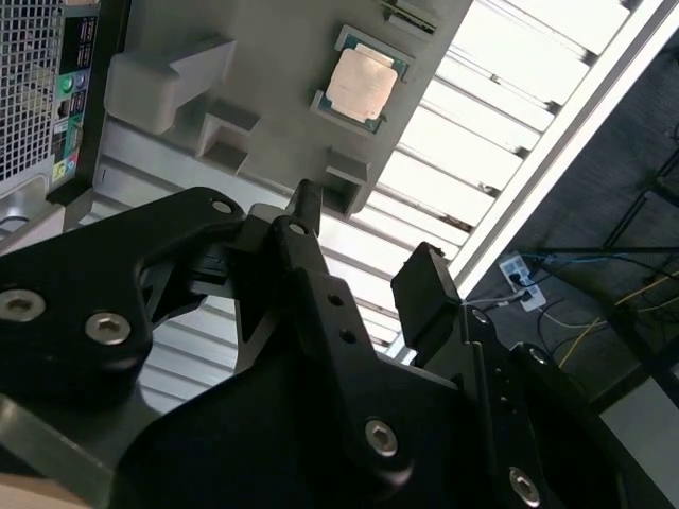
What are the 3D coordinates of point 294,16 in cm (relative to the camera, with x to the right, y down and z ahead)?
(-3.1, -16.7, 29.4)

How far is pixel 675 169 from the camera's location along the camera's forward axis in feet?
3.871

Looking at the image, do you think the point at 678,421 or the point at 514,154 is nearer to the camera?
the point at 514,154

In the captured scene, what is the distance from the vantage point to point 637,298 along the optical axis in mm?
1417

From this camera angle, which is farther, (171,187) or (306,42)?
(171,187)

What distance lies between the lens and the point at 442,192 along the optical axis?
366 millimetres

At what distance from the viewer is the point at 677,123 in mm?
1119

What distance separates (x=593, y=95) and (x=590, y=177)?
40.75 inches

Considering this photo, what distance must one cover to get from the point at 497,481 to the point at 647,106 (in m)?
1.368

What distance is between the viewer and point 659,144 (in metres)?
1.150

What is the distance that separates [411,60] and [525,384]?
25.5 cm

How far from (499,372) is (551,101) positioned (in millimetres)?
303

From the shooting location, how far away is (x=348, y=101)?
1.012 feet

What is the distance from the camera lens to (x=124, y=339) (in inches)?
2.51

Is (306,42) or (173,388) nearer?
(306,42)

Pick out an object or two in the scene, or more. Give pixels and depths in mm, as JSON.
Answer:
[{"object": "cpu", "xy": [364, 83], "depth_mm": 301}]

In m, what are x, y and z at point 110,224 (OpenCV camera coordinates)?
(-0.046, -0.006, 0.084)

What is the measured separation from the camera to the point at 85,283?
2.72 inches
